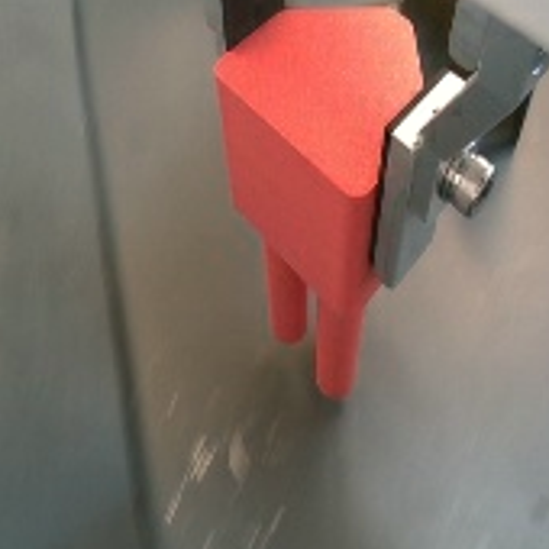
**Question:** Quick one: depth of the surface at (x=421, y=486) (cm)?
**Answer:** Approximately 19.5 cm

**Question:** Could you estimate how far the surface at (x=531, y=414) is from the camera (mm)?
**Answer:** Approximately 204 mm

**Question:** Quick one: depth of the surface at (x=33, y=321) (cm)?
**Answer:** Approximately 20.1 cm

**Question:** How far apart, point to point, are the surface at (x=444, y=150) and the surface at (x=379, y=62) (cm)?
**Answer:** Approximately 4.1 cm

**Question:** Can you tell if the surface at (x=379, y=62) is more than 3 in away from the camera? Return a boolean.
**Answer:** True

